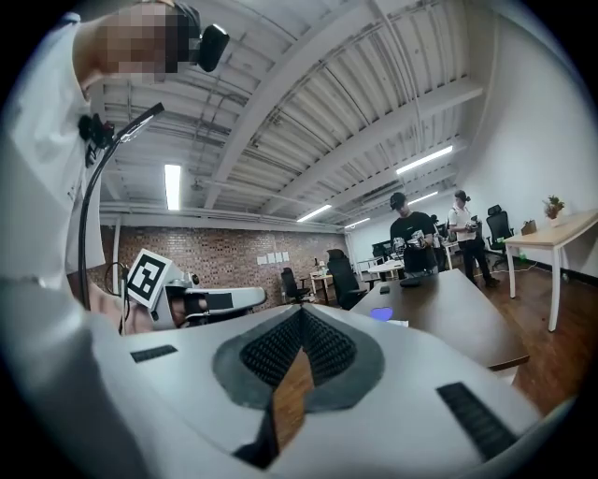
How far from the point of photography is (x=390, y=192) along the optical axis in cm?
378.8

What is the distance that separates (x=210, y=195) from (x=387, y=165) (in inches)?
159.28

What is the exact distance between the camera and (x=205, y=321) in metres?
0.15

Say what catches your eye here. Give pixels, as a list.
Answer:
- wipes pack (382, 315)

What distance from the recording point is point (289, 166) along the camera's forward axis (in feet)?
8.74

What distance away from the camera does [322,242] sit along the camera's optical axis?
20.641 feet

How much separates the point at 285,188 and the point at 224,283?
2.76 m

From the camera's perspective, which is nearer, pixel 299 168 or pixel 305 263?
pixel 299 168

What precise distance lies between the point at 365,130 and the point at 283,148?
4.588 ft

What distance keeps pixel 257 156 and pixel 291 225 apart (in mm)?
3056

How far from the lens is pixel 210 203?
264.3 centimetres

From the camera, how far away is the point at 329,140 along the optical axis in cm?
212.8

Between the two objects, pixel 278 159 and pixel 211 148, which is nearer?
pixel 211 148

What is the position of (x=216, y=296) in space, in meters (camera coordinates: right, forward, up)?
(-0.104, 0.155, -0.076)

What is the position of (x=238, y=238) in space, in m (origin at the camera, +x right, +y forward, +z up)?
(-1.662, 3.716, -0.074)

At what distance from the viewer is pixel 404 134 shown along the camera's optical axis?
1952 mm

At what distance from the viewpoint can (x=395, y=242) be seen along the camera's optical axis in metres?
1.14

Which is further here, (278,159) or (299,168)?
(299,168)
